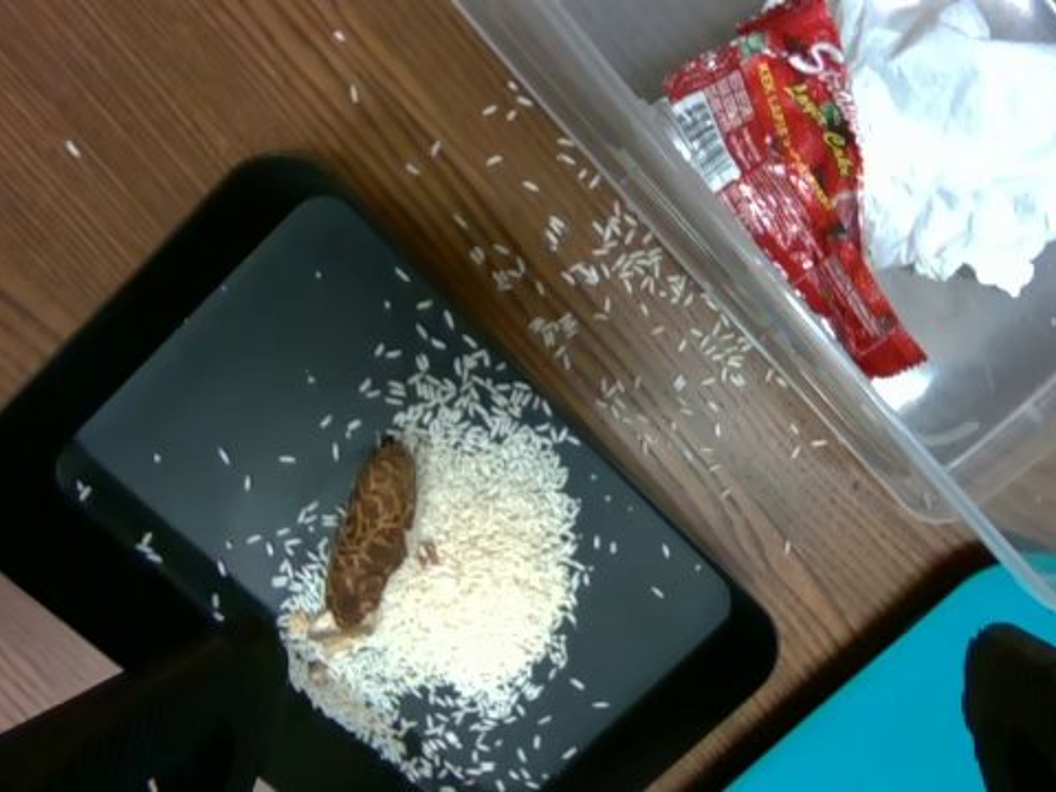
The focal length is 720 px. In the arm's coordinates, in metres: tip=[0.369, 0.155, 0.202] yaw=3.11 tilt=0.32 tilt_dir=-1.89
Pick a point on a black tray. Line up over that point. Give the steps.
Black tray: at (298, 287)
Going straight down, the gripper lands at: (582, 406)
Gap right in the image: about -0.112 m
Gap up in the image: about 0.048 m
Image right, in the arm's axes = (cos(yaw), sin(yaw)) = (cos(3.11), sin(3.11)) = (-1.000, 0.032)
Image up, in the arm's axes = (-sin(yaw), cos(yaw)) = (-0.032, -1.000)
Move = gap right * image right + gap up * image up = -0.112 * (-1.000, 0.032) + 0.048 * (-0.032, -1.000) = (0.110, -0.052) m
Goal = tip + move = (0.369, 0.155) + (0.110, -0.052) = (0.479, 0.103) m
Distance to move = sqrt(0.110^2 + (-0.052)^2) = 0.122 m
Lined up to begin with (within 0.02 m)? 0.122 >= 0.02, so no
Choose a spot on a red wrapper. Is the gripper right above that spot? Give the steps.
Red wrapper: at (762, 100)
Going straight down, the gripper lands at: (582, 406)
Gap right in the image: about 0.060 m
Gap up in the image: about 0.113 m
Image right, in the arm's axes = (cos(yaw), sin(yaw)) = (cos(3.11), sin(3.11)) = (-1.000, 0.032)
Image up, in the arm's axes = (-sin(yaw), cos(yaw)) = (-0.032, -1.000)
Move = gap right * image right + gap up * image up = 0.060 * (-1.000, 0.032) + 0.113 * (-0.032, -1.000) = (-0.064, -0.111) m
Goal = tip + move = (0.369, 0.155) + (-0.064, -0.111) = (0.305, 0.044) m
Distance to move = sqrt((-0.064)^2 + (-0.111)^2) = 0.128 m
Lined up (within 0.02 m)? 0.128 >= 0.02, so no
